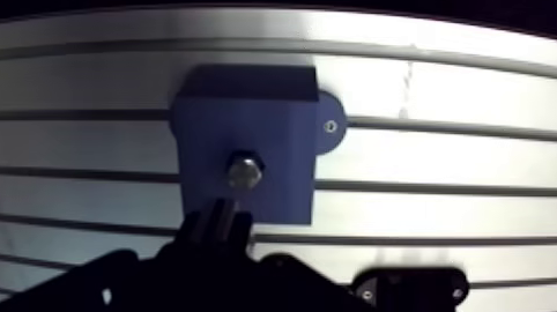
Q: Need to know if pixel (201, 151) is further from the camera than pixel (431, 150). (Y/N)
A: N
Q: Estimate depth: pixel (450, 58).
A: 276 millimetres
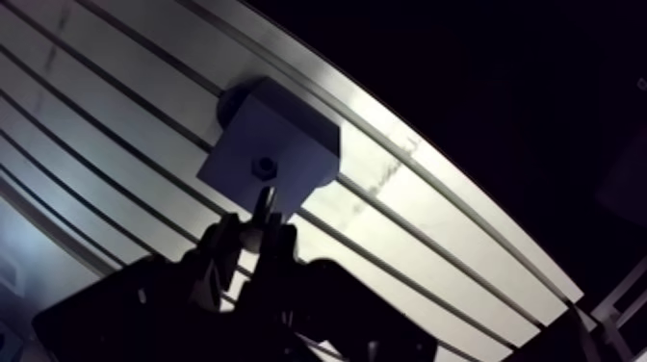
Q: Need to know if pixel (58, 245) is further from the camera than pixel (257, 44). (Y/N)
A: Y
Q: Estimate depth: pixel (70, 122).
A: 316 millimetres
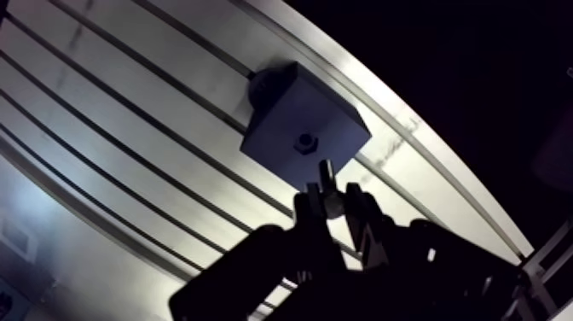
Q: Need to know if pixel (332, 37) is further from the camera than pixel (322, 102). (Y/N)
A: Y
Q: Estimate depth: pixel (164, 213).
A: 386 millimetres
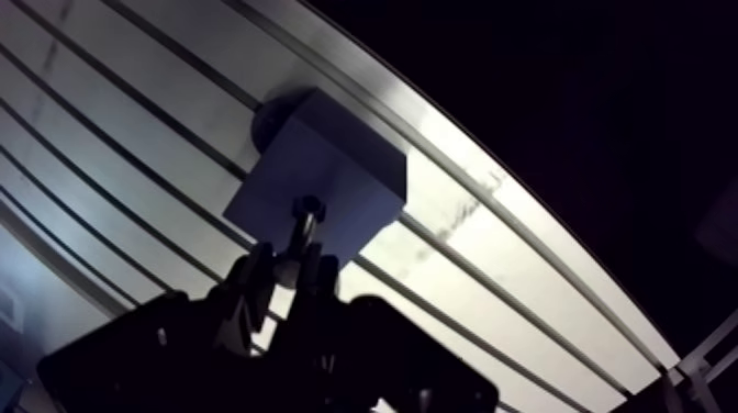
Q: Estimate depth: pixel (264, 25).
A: 248 millimetres
